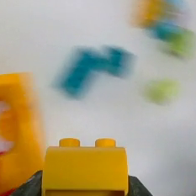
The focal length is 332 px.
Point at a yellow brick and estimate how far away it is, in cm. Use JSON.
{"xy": [84, 183], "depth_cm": 12.2}
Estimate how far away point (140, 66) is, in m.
0.501
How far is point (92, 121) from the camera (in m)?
0.445
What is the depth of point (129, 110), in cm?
48.0
